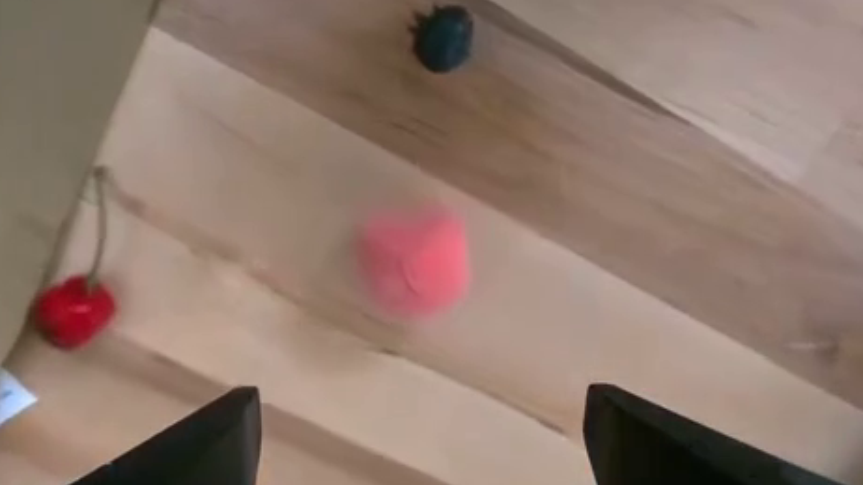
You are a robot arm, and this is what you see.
1. Distance from the jaw tips to the red cherry at pixel x=75, y=304 along the approach axis in cm?
~6.2 centimeters.
2. Does the hand's line of travel pass the red cherry at pixel x=75, y=304 at a distance of 5 centimeters or less?
No.
